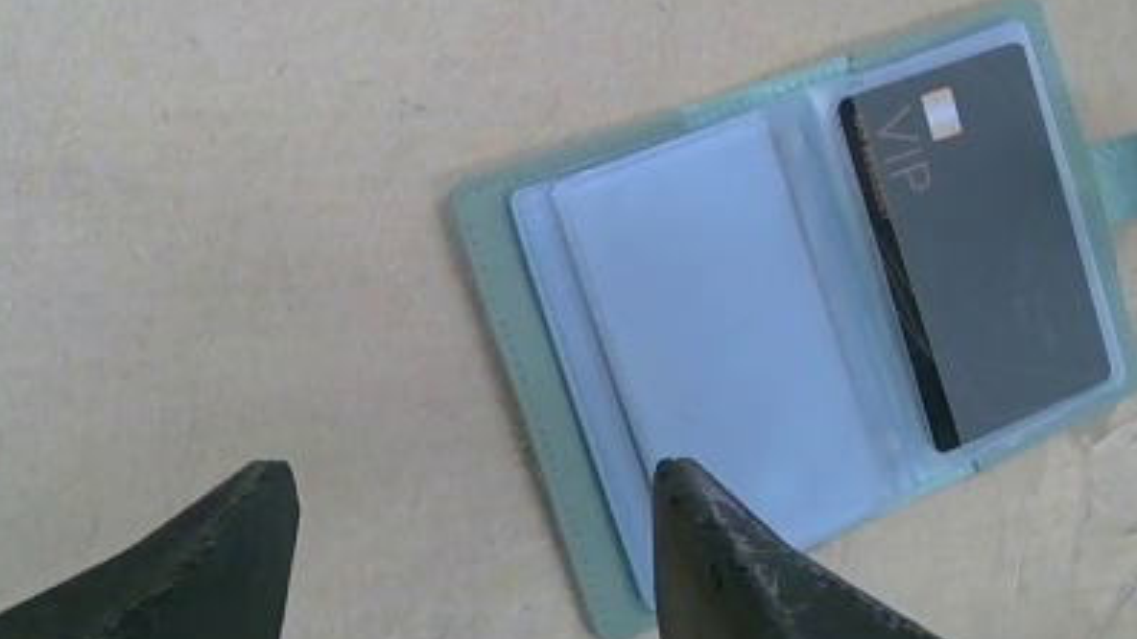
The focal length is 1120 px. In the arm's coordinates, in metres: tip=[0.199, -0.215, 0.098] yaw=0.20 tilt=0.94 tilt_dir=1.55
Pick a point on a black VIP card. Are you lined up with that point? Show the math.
Black VIP card: pixel (951, 142)
Going straight down, the gripper lands at: (369, 448)
Error right in the picture ≈ 0.131 m
Error up in the picture ≈ 0.069 m
Picture right, in the arm's axes = (cos(yaw), sin(yaw)) = (cos(0.20), sin(0.20)) = (0.980, 0.199)
Picture up, in the arm's axes = (-sin(yaw), cos(yaw)) = (-0.199, 0.980)
Move = error right * picture right + error up * picture up = 0.131 * (0.980, 0.199) + 0.069 * (-0.199, 0.980) = (0.115, 0.094) m
Target = tip + move = (0.199, -0.215) + (0.115, 0.094) = (0.314, -0.121) m
Length of the move = sqrt(0.115^2 + 0.094^2) = 0.149 m
Lined up (within 0.02 m)? 0.149 >= 0.02, so no
